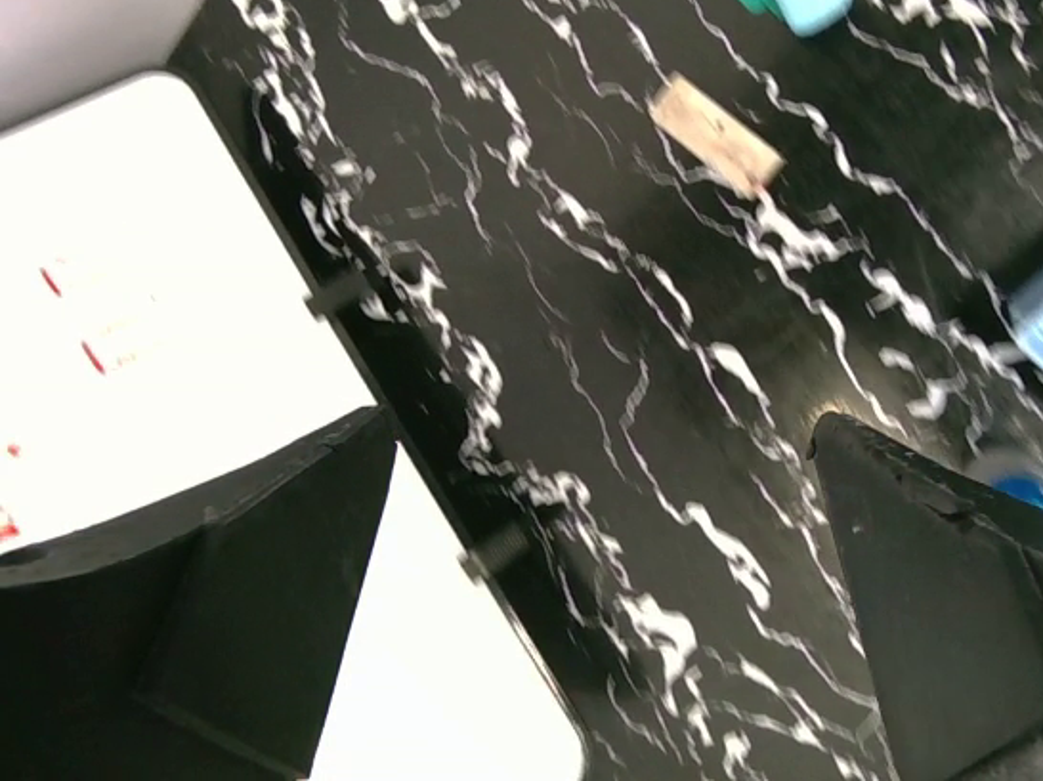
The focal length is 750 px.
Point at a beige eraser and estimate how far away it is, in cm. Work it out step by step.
Position in the image: (684, 113)
Endpoints: (659, 92), (769, 180)
Size in the image = √((769 − 659)² + (180 − 92)²) = 141 px
Physical size ≈ 5.8 cm
Depth = focal length × physical size ÷ size in the image = 750 × 5.8 ÷ 141 = 30.9 cm
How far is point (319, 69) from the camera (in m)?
0.38
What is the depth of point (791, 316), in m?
0.31
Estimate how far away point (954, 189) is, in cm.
27.8
